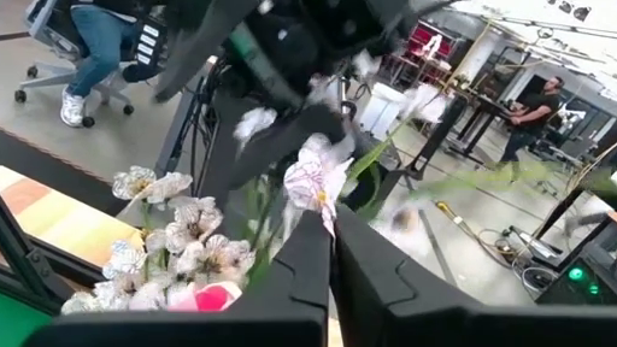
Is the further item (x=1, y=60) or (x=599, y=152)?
(x=599, y=152)

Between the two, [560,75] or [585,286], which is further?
[560,75]

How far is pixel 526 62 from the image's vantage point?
184.50 inches

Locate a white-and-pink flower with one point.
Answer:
(312, 178)

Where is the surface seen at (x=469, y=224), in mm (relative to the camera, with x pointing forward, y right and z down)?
(3711, 1469, 467)

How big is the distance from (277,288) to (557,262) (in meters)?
4.142

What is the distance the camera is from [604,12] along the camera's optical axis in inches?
170.05

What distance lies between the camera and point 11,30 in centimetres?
280.4

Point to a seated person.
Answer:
[95, 33]

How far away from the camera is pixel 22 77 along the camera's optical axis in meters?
2.365

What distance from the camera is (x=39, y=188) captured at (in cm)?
56.6

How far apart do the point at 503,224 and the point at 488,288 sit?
4.565ft

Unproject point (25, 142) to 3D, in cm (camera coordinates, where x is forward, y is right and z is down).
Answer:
(187.8, -144.0, -15.6)

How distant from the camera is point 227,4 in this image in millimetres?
189

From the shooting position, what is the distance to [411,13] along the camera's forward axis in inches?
8.68

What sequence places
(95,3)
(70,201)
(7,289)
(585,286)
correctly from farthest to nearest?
(585,286), (95,3), (70,201), (7,289)

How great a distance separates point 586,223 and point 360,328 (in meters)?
4.589

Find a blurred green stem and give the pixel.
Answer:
(476, 178)

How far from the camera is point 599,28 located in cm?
435.4

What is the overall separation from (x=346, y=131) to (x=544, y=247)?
13.685 feet
